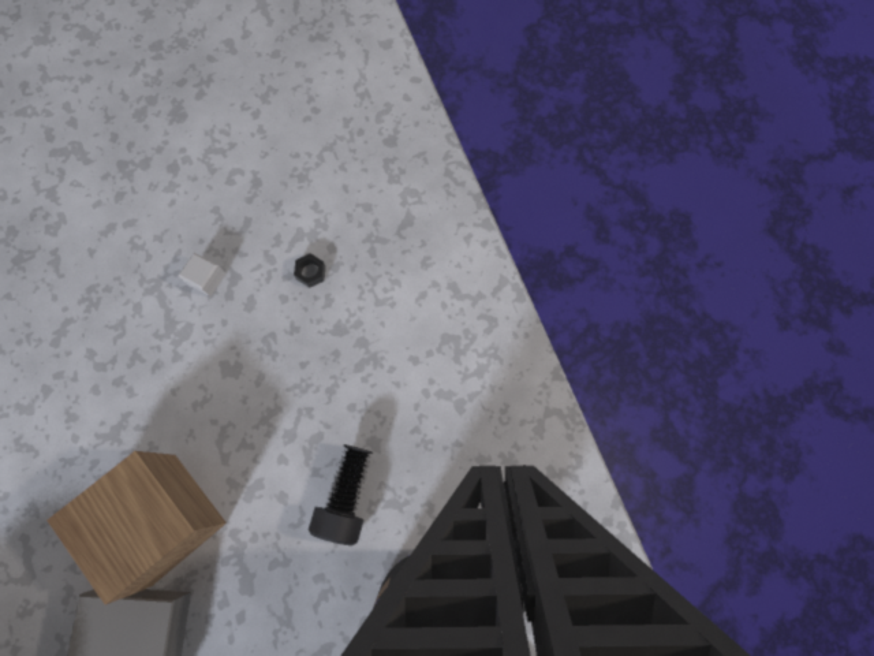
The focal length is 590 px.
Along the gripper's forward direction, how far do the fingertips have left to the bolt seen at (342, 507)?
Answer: 8.0 inches
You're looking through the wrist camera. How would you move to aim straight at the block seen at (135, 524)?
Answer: 6.8 inches to the left, then 5.8 inches down
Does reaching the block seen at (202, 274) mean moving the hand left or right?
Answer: left
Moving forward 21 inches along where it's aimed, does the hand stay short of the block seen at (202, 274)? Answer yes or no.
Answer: no
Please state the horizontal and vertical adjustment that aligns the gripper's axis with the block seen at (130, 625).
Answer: 7.2 inches to the left, then 8.2 inches down
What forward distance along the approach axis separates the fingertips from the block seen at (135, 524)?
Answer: 6.7 inches
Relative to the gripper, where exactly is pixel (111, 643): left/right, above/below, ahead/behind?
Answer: 7.5 inches to the left, then 8.5 inches down, then 6.2 inches forward
